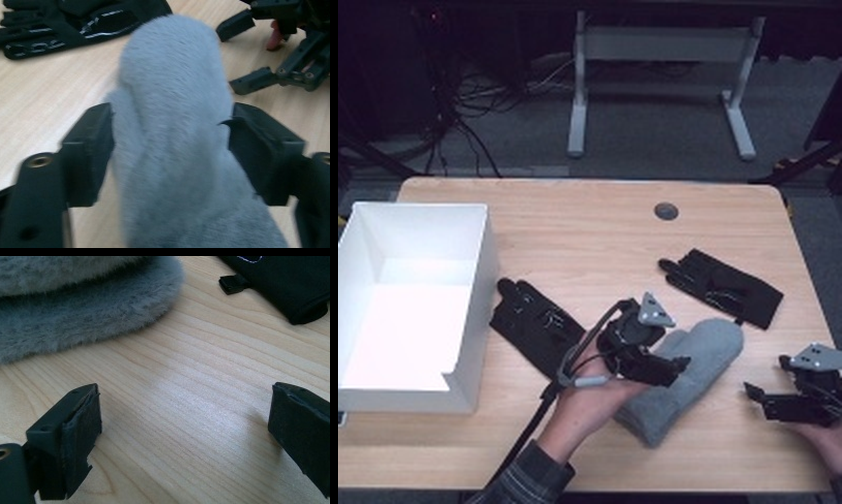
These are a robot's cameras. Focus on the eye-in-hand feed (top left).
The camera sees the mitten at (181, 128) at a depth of 14 cm.
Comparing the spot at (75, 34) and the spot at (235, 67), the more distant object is the spot at (235, 67).
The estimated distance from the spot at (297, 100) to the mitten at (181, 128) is 18 cm.
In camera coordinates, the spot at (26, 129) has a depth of 19 cm.
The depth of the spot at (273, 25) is 26 cm.
